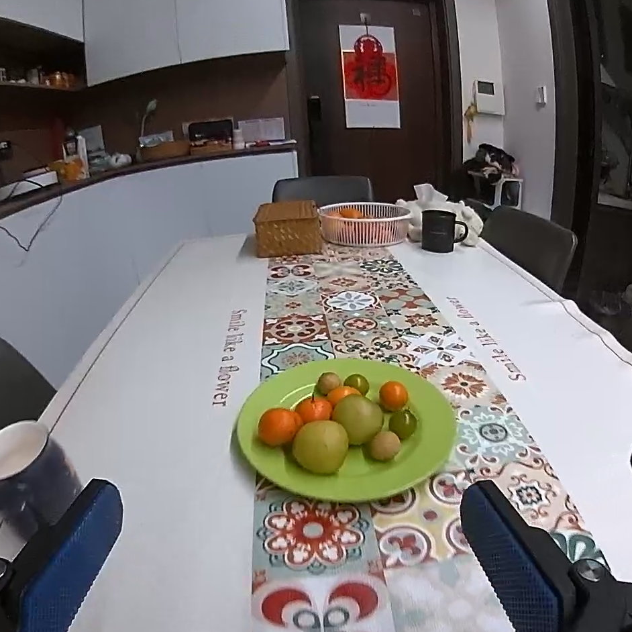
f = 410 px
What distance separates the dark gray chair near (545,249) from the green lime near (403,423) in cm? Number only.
70.4
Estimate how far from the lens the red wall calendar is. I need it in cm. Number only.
195.5
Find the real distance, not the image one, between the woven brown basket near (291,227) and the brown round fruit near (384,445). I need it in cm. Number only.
71.1
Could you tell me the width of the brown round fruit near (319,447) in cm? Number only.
4.8
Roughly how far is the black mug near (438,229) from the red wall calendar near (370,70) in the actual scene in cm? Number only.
175.2
